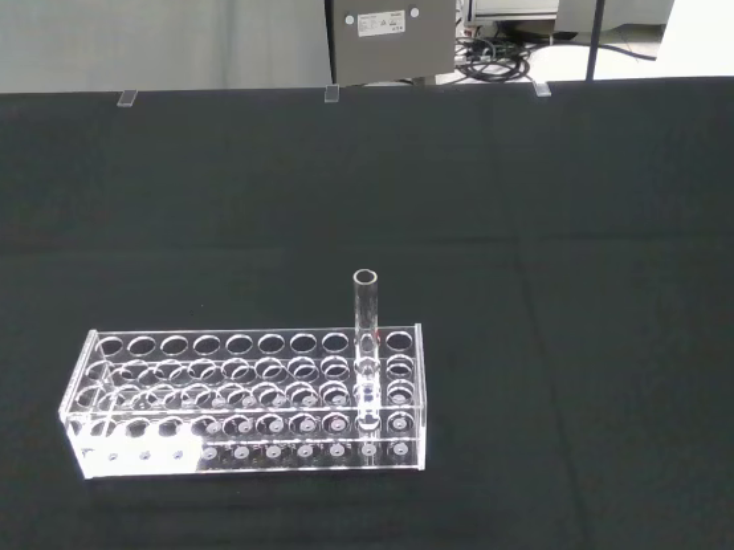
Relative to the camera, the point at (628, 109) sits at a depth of 1.009m.
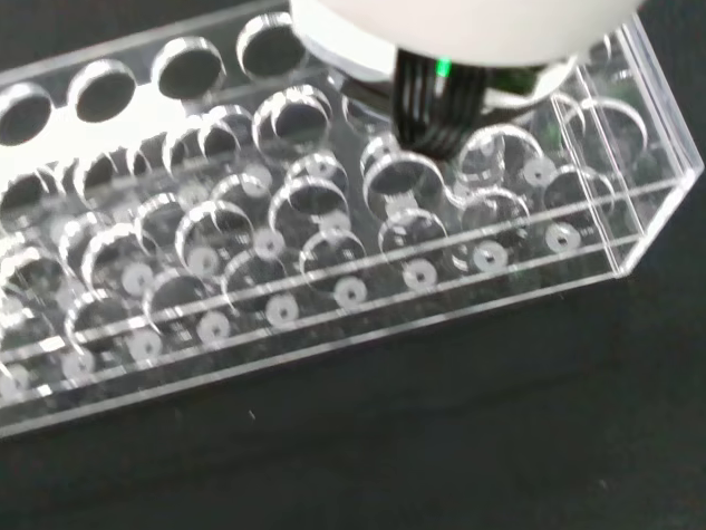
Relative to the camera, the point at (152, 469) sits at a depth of 0.224m.
